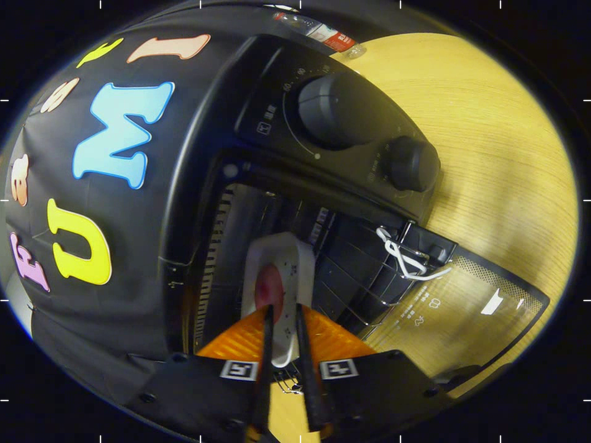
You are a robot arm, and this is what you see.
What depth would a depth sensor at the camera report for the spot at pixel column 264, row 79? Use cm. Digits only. 6.2
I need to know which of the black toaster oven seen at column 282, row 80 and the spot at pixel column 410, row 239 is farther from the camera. spot at pixel column 410, row 239
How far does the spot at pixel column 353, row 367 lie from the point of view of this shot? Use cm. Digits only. 5.6
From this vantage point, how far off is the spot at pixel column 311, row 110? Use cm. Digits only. 7.1
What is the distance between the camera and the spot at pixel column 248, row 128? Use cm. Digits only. 6.8
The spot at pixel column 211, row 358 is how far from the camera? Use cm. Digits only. 5.8
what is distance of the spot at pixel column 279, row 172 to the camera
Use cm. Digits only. 8.3
